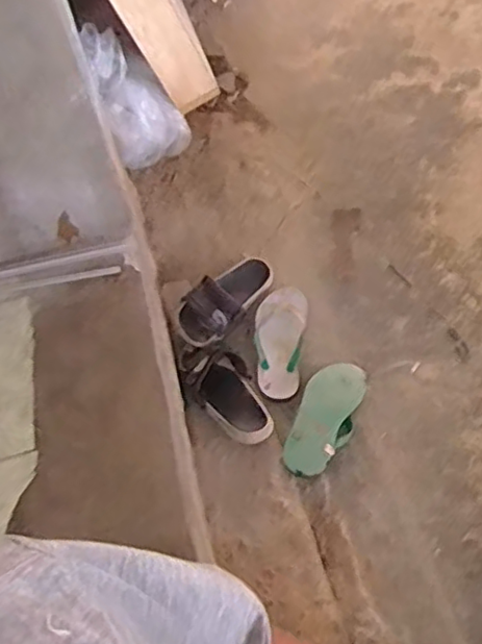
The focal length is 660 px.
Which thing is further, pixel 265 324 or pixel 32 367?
pixel 265 324

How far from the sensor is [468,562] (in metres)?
1.026

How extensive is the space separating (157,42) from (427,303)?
0.780m

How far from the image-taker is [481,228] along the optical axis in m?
1.411

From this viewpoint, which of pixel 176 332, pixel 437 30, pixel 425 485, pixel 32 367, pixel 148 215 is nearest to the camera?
pixel 32 367

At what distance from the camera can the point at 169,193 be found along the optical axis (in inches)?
60.18

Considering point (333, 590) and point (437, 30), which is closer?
point (333, 590)

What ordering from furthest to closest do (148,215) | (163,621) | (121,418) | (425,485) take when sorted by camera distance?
1. (148,215)
2. (425,485)
3. (121,418)
4. (163,621)

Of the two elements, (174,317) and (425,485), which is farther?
(174,317)

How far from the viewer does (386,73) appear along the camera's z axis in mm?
1736

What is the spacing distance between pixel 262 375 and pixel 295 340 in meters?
0.098

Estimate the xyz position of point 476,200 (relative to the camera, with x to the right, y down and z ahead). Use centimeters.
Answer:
(53.1, -27.3, 146.4)

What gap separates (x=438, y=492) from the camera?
3.618 ft

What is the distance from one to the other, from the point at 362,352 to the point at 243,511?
1.263 feet

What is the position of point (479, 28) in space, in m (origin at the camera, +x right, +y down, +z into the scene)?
(0.653, -0.801, 1.791)

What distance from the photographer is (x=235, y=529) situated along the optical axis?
3.511 feet

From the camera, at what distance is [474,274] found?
134.8cm

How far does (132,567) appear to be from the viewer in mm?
298

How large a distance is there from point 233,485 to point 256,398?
15.6cm

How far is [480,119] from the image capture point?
160.7 cm

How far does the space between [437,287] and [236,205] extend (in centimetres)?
47.5

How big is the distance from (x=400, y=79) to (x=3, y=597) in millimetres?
1735

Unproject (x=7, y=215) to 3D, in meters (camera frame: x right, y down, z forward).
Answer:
(-0.369, -0.169, 1.077)
